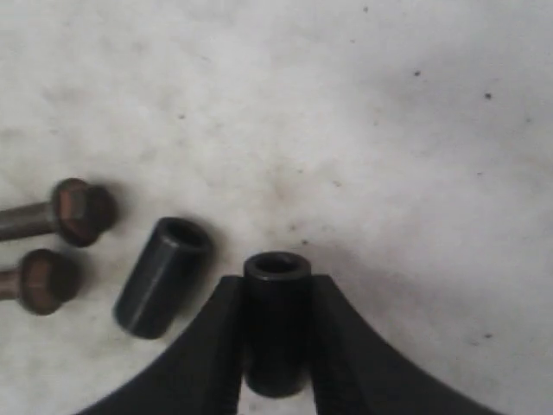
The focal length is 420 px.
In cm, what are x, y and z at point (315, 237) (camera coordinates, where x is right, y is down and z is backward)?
(1.2, 1.5, -13.3)

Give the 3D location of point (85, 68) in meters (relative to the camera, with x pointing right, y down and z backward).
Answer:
(-0.059, -0.037, -0.130)

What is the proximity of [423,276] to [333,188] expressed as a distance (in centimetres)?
3.9

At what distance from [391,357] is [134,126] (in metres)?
0.099

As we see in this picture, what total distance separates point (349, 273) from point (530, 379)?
6.5cm

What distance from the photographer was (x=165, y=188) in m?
0.136

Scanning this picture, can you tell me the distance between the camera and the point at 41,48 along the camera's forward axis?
0.429ft

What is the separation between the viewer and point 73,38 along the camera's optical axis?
0.129 meters

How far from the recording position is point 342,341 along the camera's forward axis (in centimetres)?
8.2

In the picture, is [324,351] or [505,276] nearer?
[324,351]

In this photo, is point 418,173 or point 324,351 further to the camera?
point 418,173

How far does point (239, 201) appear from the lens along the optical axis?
13.3 centimetres

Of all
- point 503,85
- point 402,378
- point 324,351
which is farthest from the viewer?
point 503,85

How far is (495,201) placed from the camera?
0.124 meters

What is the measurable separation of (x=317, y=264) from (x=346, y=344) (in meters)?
0.054

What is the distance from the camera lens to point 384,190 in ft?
0.417

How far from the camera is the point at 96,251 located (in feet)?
0.468
